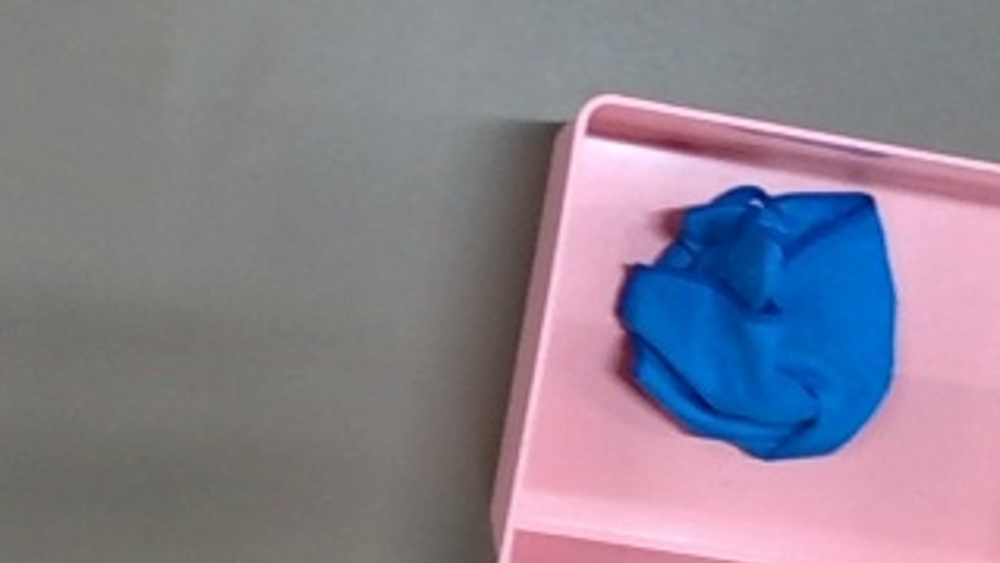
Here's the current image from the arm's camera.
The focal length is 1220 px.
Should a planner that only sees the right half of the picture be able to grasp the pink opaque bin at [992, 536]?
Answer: Yes
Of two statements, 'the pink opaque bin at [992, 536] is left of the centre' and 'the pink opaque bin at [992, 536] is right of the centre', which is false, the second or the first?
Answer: The first
